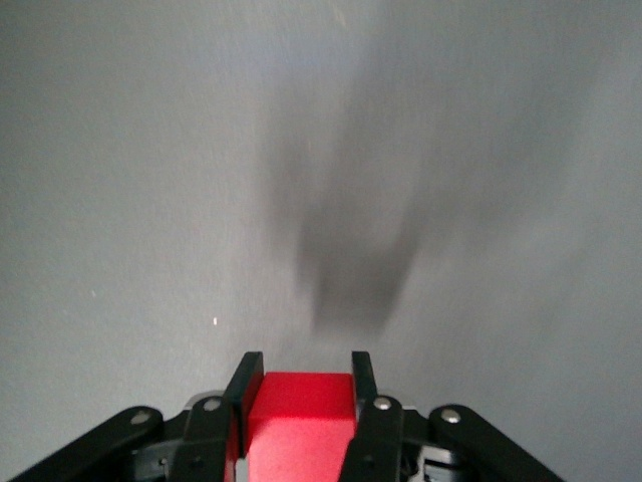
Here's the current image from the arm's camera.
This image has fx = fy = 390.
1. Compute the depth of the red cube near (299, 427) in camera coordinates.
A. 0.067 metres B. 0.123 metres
B
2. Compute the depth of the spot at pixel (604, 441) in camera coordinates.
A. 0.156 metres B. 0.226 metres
B
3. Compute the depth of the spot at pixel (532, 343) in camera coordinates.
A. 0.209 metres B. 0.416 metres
A
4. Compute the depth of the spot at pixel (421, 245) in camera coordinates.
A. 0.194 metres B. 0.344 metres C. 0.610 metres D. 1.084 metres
A
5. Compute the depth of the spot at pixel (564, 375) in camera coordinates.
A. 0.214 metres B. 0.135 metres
A
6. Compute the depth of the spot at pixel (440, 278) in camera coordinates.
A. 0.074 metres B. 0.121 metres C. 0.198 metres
C
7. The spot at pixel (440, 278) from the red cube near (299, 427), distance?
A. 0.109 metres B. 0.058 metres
A
